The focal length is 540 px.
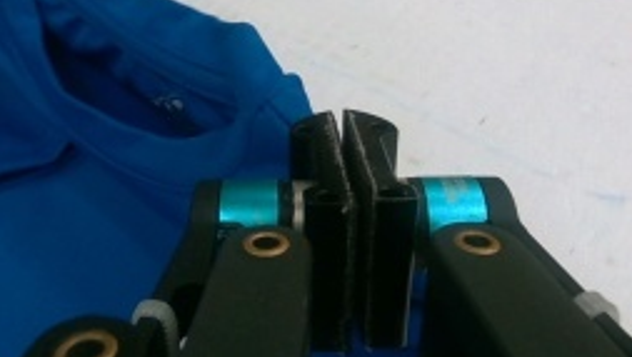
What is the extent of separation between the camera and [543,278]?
2.64 inches

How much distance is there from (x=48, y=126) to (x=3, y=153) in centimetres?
2.6

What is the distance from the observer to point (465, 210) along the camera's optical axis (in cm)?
8.8

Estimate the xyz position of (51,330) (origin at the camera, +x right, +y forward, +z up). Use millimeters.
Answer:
(-30, 59, -17)

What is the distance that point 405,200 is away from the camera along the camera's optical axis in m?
0.08

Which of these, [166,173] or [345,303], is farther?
[166,173]

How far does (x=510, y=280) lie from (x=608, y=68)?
0.766ft

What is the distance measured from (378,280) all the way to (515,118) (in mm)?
177

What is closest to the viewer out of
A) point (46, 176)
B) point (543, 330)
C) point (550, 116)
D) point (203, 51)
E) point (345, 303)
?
point (543, 330)

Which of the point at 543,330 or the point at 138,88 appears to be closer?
the point at 543,330

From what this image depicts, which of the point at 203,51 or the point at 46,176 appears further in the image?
the point at 46,176

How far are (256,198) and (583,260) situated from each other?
6.03 inches

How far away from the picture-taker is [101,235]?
0.20m

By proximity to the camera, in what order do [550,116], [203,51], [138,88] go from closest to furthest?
[203,51] → [138,88] → [550,116]

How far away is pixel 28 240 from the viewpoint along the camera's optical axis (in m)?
0.20

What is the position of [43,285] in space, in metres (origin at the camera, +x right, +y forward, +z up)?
(-0.099, 0.191, -0.039)

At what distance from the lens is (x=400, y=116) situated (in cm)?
24.4

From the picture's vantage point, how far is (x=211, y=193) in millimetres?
89

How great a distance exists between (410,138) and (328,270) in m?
0.16

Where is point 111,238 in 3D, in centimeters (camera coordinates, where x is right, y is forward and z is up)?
(-7.8, 20.1, -2.3)

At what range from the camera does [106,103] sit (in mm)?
197

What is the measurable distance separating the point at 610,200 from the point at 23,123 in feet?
0.79

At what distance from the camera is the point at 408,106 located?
0.25 meters
